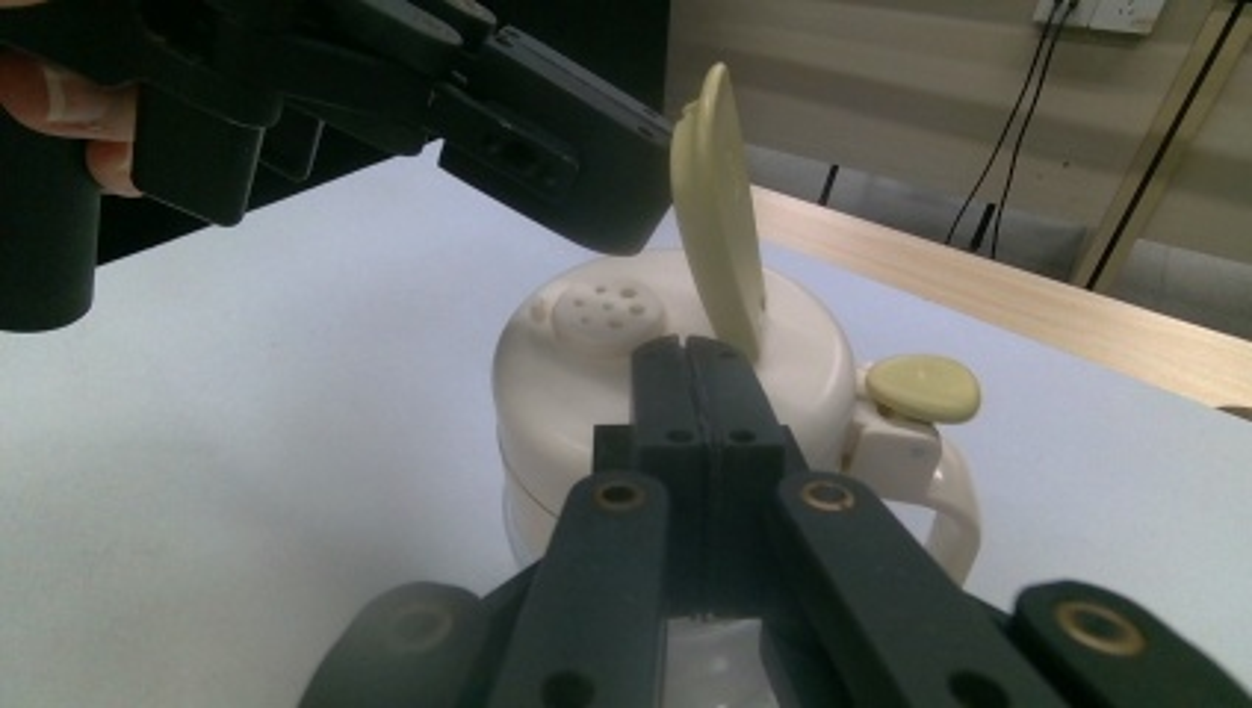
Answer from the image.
If we cropped this photo down to only its right half, would the cream round button at (925,387) still be in it? Return JSON.
Answer:
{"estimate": "yes"}
If we keep only the pixel columns to the right of the round cream plastic flip cap at (719,207)'s center, is the cream round button at (925,387)'s center kept? Return JSON.
Answer:
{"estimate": "yes"}
Cropping slivers off the image's upper edge, which object is lost sooner, the round cream plastic flip cap at (719,207) or the cream round button at (925,387)? Return JSON.
Answer:
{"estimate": "the round cream plastic flip cap"}
